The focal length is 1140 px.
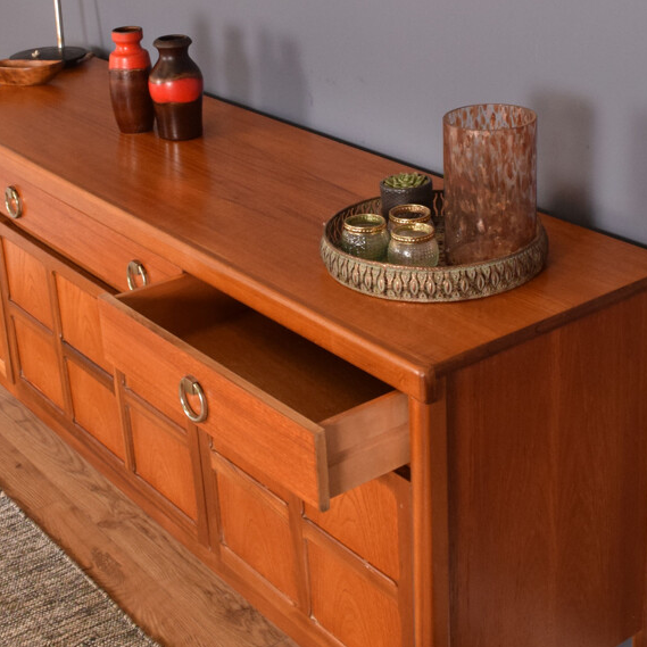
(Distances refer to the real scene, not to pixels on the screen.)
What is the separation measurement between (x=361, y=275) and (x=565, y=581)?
1.54ft

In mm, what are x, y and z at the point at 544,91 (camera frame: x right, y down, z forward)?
(293, -308, 1503)

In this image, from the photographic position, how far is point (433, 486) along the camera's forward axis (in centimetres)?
122

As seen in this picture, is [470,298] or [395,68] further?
[395,68]

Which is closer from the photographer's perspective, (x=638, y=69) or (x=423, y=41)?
(x=638, y=69)

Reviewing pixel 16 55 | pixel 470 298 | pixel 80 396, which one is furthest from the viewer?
pixel 16 55

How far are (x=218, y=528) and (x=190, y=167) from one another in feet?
1.82

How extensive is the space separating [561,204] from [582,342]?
29 cm

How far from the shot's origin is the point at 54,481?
236cm

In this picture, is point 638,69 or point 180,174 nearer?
point 638,69

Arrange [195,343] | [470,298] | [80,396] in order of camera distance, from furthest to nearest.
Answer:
[80,396] > [195,343] > [470,298]

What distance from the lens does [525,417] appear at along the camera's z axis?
1.29 m

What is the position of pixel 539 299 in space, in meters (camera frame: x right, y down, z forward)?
(0.24, -0.03, 1.28)

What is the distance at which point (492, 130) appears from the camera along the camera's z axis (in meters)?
1.30

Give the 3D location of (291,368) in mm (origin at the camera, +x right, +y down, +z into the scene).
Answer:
(-41, 59, 1469)

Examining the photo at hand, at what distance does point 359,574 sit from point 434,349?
371 mm

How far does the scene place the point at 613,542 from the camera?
1.47 meters

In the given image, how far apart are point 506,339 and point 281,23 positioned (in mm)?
936

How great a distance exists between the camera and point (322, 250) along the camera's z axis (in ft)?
4.56

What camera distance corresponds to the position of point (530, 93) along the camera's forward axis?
1.53 meters

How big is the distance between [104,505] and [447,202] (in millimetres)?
1191

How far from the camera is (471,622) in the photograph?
1342 mm

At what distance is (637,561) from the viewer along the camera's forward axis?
1.52 meters
